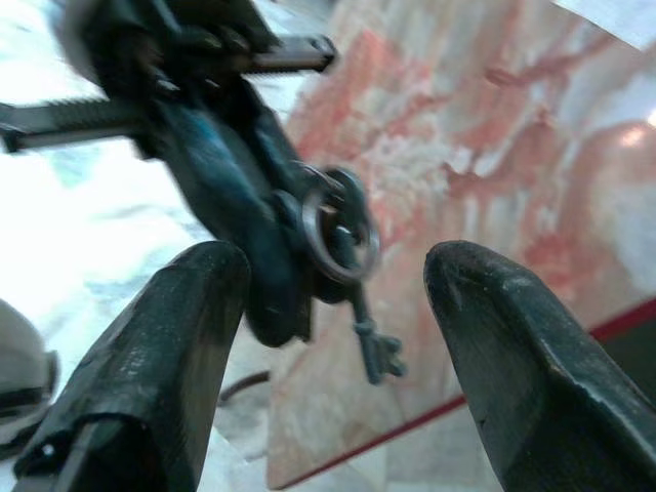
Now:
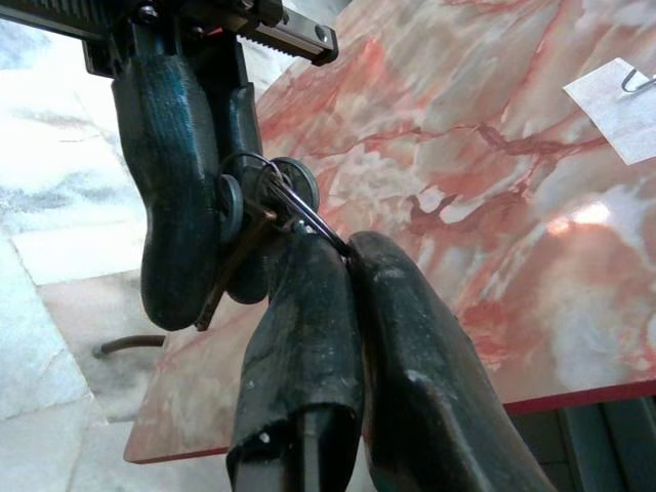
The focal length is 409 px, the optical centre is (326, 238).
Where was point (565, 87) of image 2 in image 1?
[553, 0]
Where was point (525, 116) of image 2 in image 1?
[525, 44]
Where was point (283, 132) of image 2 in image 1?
[314, 149]
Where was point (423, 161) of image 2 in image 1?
[444, 126]
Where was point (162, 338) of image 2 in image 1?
[267, 373]
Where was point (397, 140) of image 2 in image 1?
[414, 117]
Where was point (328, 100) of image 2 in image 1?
[343, 105]
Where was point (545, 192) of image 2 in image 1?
[567, 110]
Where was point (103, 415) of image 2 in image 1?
[240, 457]
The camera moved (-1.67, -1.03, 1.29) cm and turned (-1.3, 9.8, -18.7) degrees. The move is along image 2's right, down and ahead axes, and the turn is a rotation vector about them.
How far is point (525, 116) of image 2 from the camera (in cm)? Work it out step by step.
Match in image 1: (525, 44)
Lens distortion: small
Without the rotation = (525, 44) rotated by (1.3, -9.8, 18.7) degrees = (495, 106)
Disparity in x = 495 - 525 = -30 px
Pixels from centre = 495 - 326 = 169 px
Depth = (focal length * move right - pixels from centre * move ahead) / disparity = (409 * (-1.67) - 169 * 1.29) / (-30) = (-683.03 - 218.01) / (-30) = -901.04 / (-30) = 30.0 cm
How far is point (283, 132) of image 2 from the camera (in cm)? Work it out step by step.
Match in image 1: (314, 149)
Lens distortion: small
Without the rotation = (314, 149) rotated by (1.3, -9.8, 18.7) degrees = (276, 127)
Disparity in x = 276 - 283 = -7 px, too small to triangulate
Depth ≈ 72.8 cm
